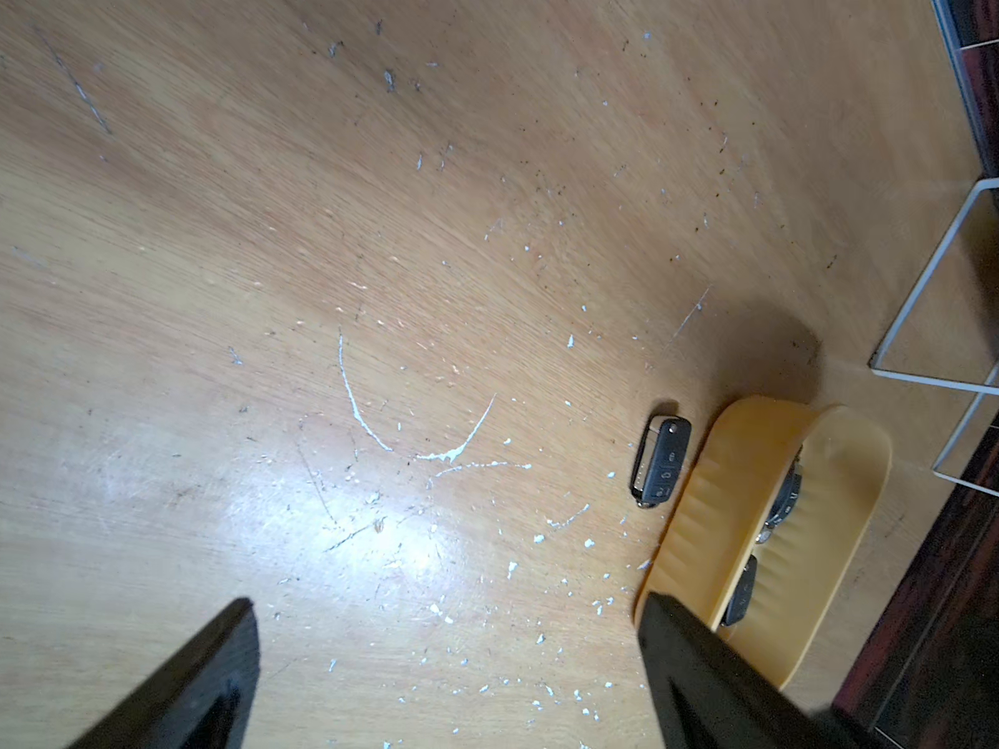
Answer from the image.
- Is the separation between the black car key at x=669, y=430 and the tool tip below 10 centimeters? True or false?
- False.
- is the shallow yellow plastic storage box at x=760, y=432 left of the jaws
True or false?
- False.
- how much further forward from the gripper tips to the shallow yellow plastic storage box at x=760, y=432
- 8 inches.
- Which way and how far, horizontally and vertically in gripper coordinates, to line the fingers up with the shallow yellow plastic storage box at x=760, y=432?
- Right: 9 inches, then down: 3 inches.
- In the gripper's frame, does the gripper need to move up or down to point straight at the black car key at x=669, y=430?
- Down.
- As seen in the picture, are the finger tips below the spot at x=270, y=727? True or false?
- False.
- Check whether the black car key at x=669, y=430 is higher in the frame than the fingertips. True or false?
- True.
